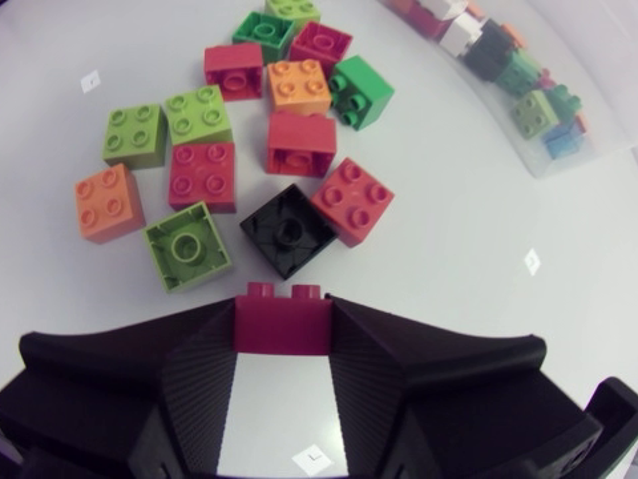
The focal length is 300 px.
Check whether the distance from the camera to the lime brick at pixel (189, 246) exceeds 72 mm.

yep

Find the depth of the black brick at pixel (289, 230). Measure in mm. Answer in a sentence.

The distance from the camera to the black brick at pixel (289, 230) is 136 mm.

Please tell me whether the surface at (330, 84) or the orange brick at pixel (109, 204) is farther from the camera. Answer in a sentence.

Of the pair the surface at (330, 84) and the orange brick at pixel (109, 204), the one farther out is the surface at (330, 84).

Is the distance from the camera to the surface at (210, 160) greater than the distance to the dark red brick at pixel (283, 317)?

yep

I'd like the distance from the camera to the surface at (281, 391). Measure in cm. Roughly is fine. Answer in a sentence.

The estimated depth of the surface at (281, 391) from the camera is 14 cm.

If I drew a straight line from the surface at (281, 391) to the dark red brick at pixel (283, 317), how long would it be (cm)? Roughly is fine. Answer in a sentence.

distance from the surface at (281, 391) to the dark red brick at pixel (283, 317) is roughly 7 cm

